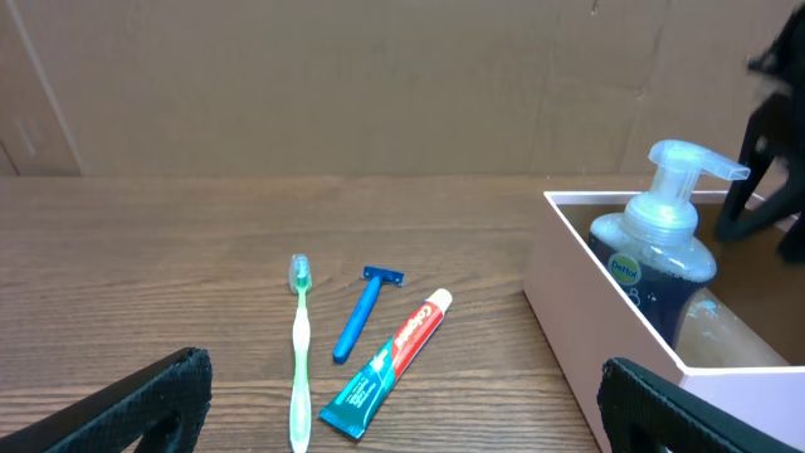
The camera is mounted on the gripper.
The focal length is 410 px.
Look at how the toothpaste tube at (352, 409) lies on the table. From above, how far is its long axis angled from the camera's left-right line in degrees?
around 52°

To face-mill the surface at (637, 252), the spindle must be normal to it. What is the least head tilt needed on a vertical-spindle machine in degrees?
around 56°

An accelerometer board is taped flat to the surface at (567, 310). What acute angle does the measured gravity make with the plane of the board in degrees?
around 1°

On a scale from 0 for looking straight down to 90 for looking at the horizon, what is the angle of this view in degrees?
around 59°

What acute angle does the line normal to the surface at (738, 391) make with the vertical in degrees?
around 89°

